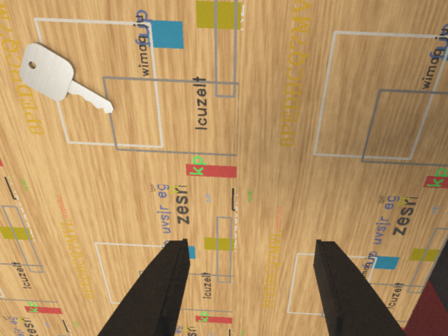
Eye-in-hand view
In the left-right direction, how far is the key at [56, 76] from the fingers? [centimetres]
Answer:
11.1 cm left
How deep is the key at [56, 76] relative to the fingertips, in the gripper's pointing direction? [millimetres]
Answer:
Approximately 73 mm
